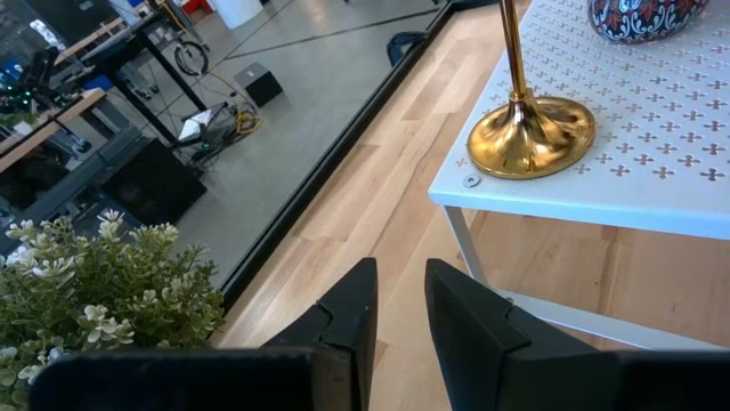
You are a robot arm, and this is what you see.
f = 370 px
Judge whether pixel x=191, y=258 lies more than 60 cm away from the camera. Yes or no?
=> No.
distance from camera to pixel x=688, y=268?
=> 25.8 cm.
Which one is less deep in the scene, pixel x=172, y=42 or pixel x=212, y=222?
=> Pixel x=212, y=222.
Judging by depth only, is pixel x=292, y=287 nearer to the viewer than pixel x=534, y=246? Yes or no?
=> No.
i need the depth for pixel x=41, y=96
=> 229.2 cm.
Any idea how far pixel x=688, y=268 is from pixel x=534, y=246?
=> 10.4 cm.
